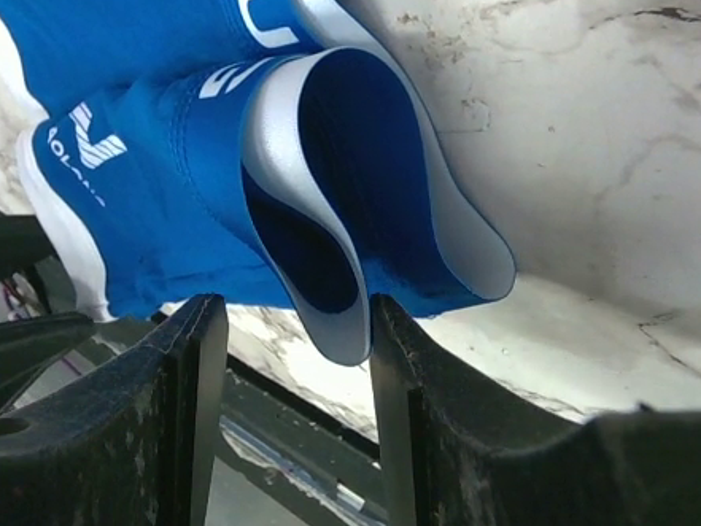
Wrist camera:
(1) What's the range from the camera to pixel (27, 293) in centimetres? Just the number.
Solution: 48.0
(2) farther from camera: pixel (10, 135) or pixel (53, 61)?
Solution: pixel (10, 135)
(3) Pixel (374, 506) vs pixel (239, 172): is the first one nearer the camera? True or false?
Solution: false
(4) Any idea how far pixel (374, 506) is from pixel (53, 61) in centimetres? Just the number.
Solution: 24.6
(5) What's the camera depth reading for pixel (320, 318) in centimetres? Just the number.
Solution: 14.1
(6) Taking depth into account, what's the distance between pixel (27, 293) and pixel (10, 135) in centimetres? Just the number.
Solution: 20.0
